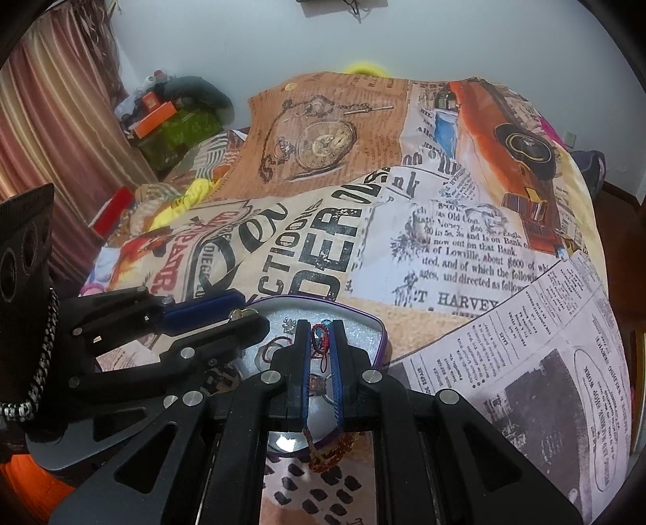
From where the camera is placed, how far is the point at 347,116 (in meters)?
0.43

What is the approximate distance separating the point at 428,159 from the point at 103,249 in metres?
1.01

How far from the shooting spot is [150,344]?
209 millimetres

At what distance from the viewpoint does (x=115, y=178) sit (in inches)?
48.38

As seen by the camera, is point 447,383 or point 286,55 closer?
point 447,383

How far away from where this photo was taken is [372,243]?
20.1 centimetres

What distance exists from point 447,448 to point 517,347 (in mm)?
121

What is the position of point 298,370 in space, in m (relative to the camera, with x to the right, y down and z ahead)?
(-0.006, 0.037, 0.084)

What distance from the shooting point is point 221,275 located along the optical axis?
25.8 cm

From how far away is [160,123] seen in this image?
106.5cm

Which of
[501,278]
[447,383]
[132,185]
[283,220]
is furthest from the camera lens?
[132,185]

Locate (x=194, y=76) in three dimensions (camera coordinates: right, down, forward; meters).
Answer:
(-0.739, -1.168, 1.065)

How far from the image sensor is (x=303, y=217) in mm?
233

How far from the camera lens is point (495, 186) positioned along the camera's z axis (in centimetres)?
31.3

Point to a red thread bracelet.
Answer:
(319,343)

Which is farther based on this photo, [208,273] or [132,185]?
[132,185]

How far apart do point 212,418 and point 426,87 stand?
0.75 meters

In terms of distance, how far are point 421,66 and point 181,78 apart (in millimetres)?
1341
